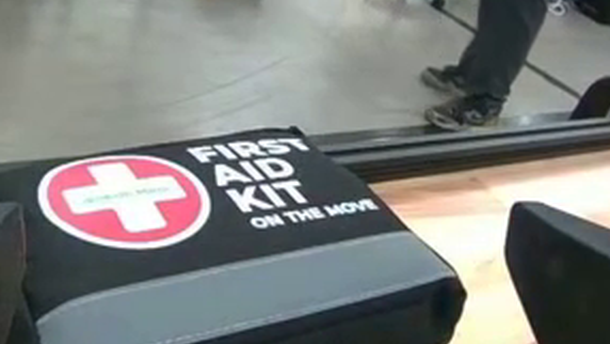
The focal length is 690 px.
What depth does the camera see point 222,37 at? 8.6 ft
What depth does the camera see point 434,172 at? 1.6 ft
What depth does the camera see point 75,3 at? 8.2 ft
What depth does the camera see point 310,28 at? 9.7 ft
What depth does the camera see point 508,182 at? 1.6 ft
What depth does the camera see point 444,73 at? 9.4 ft
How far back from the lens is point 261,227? 0.8 ft
